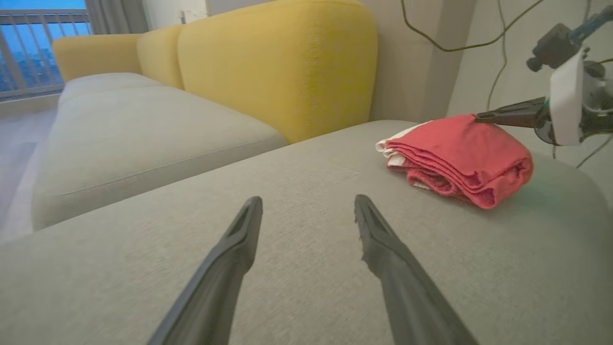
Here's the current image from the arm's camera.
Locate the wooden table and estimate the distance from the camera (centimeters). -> This image doesn't seem to have a wooden table in it.
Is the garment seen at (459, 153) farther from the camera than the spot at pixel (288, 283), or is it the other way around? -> the garment seen at (459, 153)
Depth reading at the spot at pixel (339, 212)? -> 26.3 centimeters
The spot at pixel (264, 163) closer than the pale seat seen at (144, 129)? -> yep
